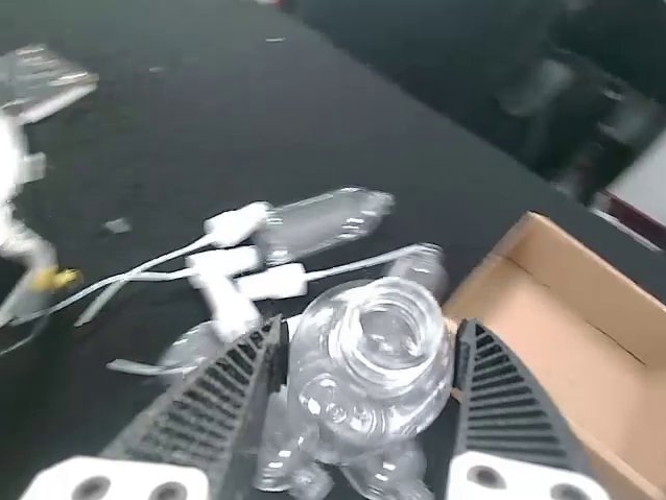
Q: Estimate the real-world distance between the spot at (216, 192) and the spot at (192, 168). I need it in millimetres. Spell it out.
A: Thirty-one millimetres.
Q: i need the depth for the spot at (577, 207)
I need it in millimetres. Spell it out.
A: Four hundred sixty-seven millimetres.
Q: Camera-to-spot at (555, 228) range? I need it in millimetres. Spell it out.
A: Three hundred sixty-eight millimetres.
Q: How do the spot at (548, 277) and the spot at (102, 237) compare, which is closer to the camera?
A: The spot at (102, 237).
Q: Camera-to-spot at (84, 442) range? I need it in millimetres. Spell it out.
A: Two hundred forty-nine millimetres.
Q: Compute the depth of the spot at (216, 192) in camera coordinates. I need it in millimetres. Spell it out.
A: Three hundred sixty-nine millimetres.
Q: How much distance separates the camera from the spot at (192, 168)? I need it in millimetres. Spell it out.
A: Three hundred seventy-eight millimetres.
